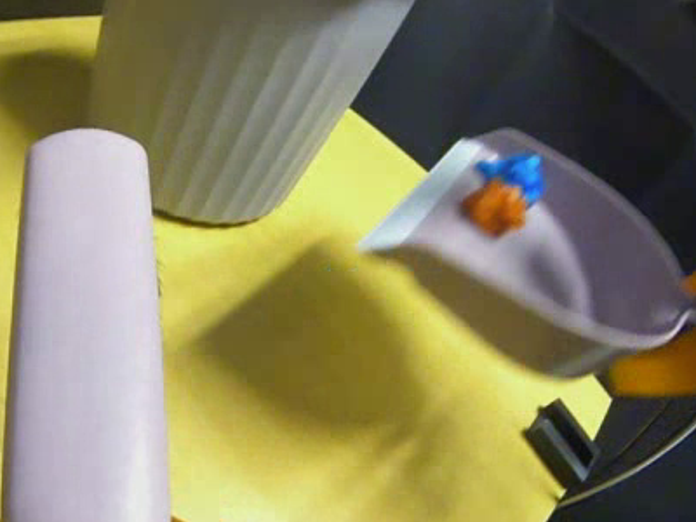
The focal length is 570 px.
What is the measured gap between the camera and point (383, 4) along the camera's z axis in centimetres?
27.9

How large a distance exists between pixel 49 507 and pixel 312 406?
25.2 centimetres

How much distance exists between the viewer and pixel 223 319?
1.125 ft

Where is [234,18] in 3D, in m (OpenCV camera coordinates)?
(-0.048, -0.144, 0.265)

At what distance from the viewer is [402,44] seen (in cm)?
62.3

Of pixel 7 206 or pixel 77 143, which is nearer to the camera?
pixel 77 143

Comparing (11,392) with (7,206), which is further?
(7,206)

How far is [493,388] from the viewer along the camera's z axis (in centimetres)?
44.5

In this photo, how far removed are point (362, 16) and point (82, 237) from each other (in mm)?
225

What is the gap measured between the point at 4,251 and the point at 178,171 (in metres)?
0.127

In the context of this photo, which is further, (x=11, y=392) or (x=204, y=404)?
(x=204, y=404)

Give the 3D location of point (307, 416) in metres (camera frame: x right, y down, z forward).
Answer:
(-0.019, 0.105, 0.327)

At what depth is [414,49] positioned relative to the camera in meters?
0.628

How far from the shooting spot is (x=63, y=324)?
0.365ft

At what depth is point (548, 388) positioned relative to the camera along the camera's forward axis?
49.3 centimetres

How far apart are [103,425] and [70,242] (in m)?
0.053

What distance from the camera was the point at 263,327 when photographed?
14.02 inches

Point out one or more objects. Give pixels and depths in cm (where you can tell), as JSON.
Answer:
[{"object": "dustpan", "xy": [552, 267]}, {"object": "bin", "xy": [246, 49], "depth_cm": 28.1}, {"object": "pale broom handle", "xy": [86, 362], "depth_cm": 10.9}]
